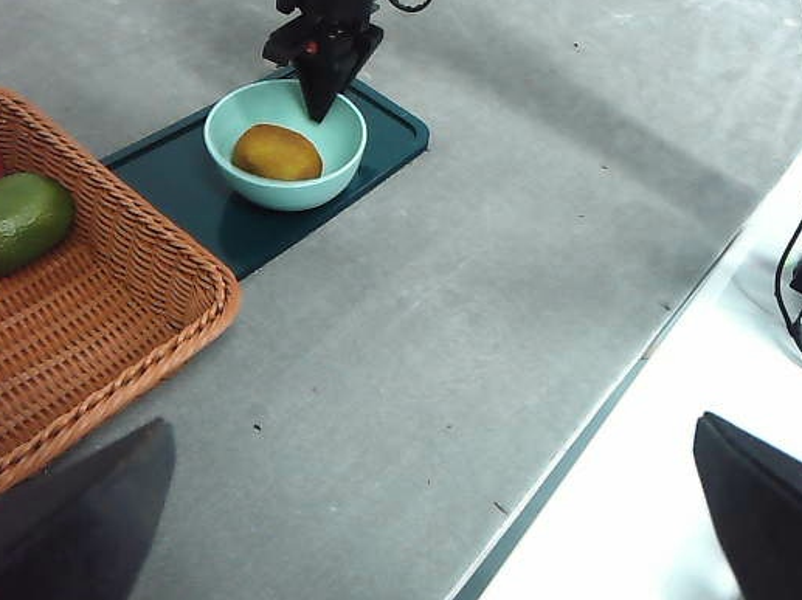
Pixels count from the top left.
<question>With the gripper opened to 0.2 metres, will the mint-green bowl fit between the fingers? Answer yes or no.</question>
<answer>Yes</answer>
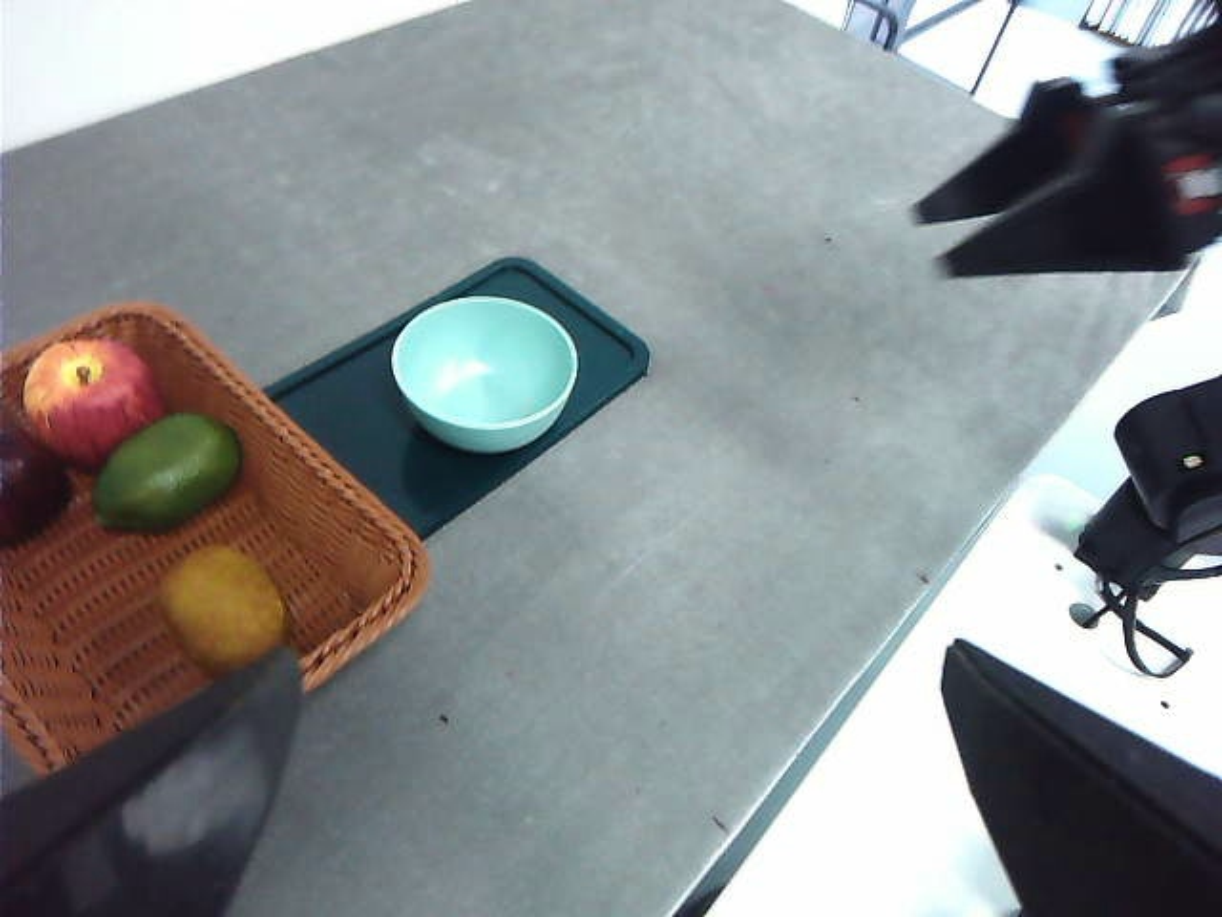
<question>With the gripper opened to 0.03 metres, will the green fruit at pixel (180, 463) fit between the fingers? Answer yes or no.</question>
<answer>No</answer>
